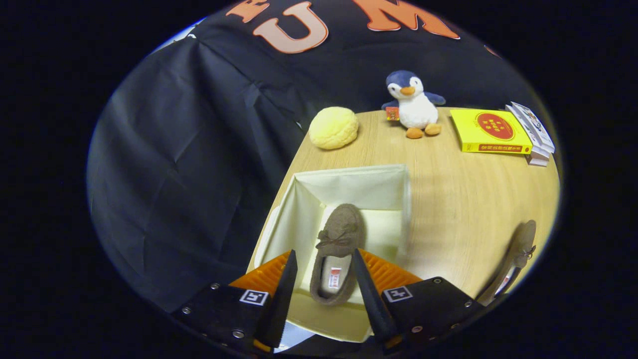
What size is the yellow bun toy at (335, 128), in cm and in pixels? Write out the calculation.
Actual span: about 16.3 cm
Endpoints: (308, 128), (358, 128)
Span in the image = 358 - 308 = 50 px
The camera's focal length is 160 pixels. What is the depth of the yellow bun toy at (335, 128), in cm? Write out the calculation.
Depth = focal length * actual span / span in the image = 160 * 16.3 / 50 = 52.2 cm
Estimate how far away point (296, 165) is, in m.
0.669
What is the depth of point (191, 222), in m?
0.586
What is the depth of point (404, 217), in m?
0.182
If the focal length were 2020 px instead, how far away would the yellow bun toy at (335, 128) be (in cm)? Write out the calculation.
Depth = focal length * actual span / span in the image = 2020 * 16.3 / 50 = 658.5 cm
